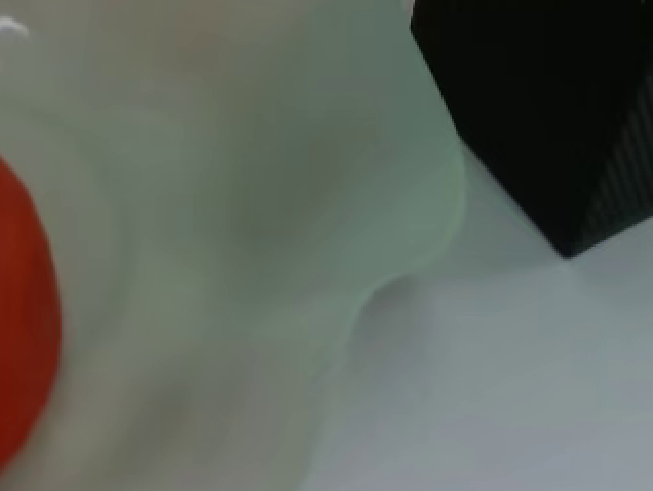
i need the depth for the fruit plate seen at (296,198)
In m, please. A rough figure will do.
Its depth is about 0.27 m.
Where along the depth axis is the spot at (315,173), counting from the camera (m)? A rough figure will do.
0.26 m, roughly.
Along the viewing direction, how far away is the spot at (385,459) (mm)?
Its depth is about 257 mm.
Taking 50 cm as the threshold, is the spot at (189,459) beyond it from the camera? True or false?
False.
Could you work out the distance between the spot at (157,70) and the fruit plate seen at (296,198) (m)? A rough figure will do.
0.06 m or so.
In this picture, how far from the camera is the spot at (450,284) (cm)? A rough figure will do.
Roughly 28 cm.
